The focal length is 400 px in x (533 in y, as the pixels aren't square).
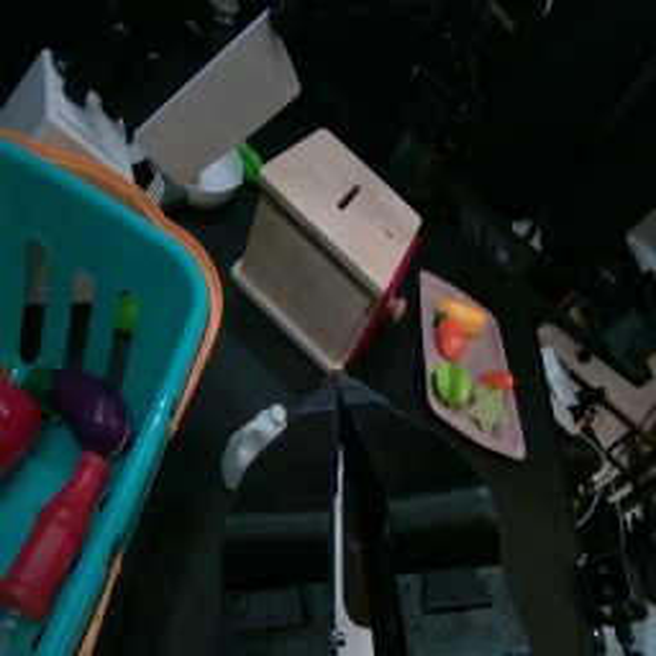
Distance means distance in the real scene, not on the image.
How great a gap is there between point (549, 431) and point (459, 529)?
55.0 centimetres

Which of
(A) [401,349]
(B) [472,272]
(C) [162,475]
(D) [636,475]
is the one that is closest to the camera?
(C) [162,475]

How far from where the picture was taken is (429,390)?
46.5cm

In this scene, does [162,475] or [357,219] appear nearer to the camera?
[162,475]

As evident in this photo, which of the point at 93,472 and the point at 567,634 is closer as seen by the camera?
the point at 93,472

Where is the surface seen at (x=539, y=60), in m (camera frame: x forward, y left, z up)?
(0.714, -0.377, 0.367)

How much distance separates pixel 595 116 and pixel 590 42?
0.326ft

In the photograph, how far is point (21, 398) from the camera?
24.6 centimetres

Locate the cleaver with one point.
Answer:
(221,103)

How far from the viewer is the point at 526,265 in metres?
0.832

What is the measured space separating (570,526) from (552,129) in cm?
56.9

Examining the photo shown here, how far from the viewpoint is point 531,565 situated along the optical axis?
40.5 centimetres

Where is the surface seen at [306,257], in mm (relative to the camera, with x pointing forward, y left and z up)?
(386, 22, 54)

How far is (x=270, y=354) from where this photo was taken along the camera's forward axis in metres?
0.401

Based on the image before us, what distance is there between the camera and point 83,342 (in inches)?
12.52

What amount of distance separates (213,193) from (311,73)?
0.425 meters

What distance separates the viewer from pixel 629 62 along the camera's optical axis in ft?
2.246

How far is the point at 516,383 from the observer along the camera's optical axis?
0.567 metres
